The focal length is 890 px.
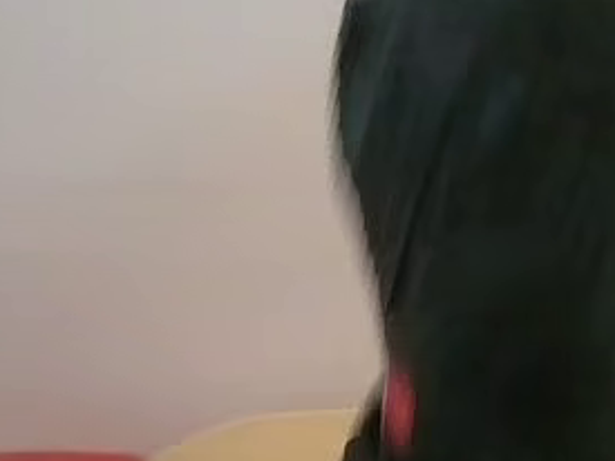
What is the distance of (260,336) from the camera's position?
0.441m

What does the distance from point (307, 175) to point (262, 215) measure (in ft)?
0.097

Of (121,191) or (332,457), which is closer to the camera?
(332,457)

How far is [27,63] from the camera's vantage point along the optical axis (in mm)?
412

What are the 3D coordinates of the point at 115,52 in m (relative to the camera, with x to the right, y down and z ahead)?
(-0.081, -0.076, 0.403)

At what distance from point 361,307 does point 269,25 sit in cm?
13.7

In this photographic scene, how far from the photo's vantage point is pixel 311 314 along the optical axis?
0.433 meters

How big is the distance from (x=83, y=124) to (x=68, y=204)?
0.132 feet

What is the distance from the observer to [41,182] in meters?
0.431

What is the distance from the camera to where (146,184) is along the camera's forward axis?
422mm

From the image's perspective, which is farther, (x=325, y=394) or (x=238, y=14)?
(x=325, y=394)

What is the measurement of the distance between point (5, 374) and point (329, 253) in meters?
0.181

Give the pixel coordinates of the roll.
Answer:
(537,245)

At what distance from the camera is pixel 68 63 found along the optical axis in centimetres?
40.8

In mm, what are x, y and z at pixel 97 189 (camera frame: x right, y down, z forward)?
(-94, -19, 428)

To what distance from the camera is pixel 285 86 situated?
0.394m

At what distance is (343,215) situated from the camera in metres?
0.412

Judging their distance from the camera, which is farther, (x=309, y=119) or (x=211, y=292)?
(x=211, y=292)
